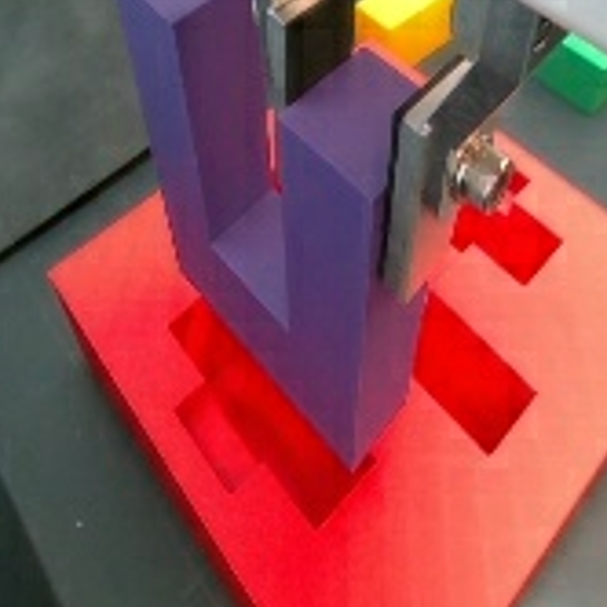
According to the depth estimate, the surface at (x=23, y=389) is 32.0 centimeters from the camera.
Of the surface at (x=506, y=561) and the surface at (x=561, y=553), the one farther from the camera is the surface at (x=561, y=553).
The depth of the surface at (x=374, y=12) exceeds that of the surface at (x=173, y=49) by 26.5 centimeters.
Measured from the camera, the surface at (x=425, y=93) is 11.7 centimeters away.
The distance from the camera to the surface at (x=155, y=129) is 20.2 centimeters.
